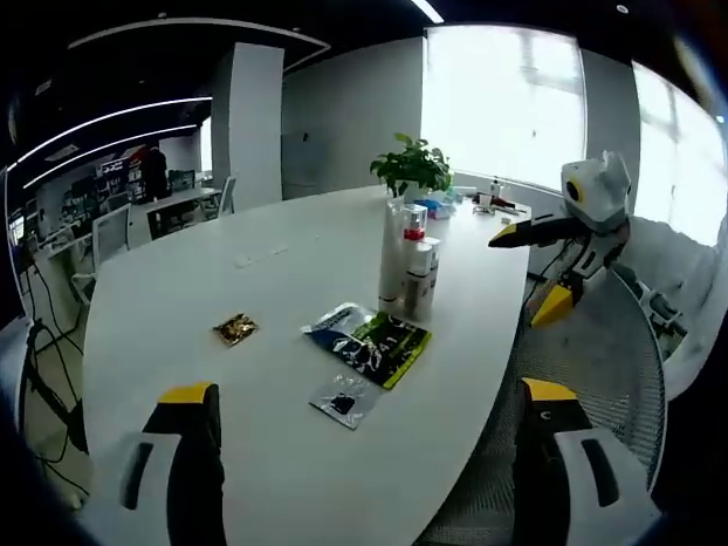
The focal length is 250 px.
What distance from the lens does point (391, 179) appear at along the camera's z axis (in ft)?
3.602

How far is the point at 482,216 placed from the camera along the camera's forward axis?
109.6 centimetres

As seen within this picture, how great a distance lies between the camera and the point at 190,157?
4105 mm

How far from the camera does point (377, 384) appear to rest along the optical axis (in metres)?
0.277

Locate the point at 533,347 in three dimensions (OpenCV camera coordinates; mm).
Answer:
(1082, 478, 1268)

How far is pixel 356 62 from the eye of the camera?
7.664 ft

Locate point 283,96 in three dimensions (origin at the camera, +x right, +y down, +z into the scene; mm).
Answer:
(-1344, -2917, 3195)

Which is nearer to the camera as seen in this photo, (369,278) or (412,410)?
(412,410)

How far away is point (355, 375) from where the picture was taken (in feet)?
0.950

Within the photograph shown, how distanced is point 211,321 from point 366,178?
2851 millimetres

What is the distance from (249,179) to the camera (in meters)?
2.632

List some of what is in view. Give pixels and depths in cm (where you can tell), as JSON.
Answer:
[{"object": "flat green-and-black packet", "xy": [380, 343], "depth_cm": 33.6}, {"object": "white oval table", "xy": [199, 297], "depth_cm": 42.5}, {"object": "smaller clear sachet", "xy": [343, 400]}, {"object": "small gold wrapper", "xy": [235, 329], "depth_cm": 35.0}, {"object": "potted plant", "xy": [412, 168], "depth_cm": 104.5}]

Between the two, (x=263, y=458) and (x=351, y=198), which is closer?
(x=263, y=458)

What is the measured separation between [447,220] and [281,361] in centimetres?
85.6

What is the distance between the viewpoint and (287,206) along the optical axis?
112.3cm

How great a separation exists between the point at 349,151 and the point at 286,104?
1633 millimetres

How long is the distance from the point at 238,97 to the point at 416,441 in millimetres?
3253

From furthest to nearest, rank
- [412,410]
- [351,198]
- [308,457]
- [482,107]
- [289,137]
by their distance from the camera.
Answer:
1. [289,137]
2. [482,107]
3. [351,198]
4. [412,410]
5. [308,457]
